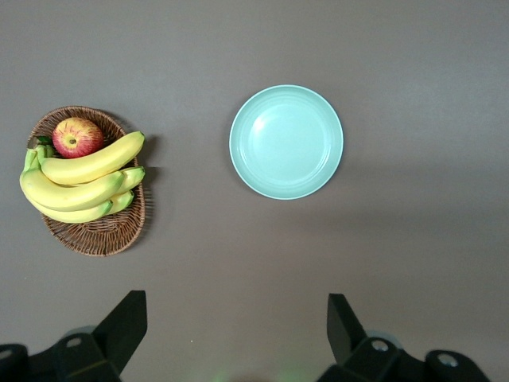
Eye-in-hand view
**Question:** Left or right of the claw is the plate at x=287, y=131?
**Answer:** Right

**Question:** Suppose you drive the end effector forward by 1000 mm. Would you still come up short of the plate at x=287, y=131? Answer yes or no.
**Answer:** No

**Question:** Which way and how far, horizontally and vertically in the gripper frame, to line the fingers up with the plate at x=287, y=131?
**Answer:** Right 64 mm, up 140 mm

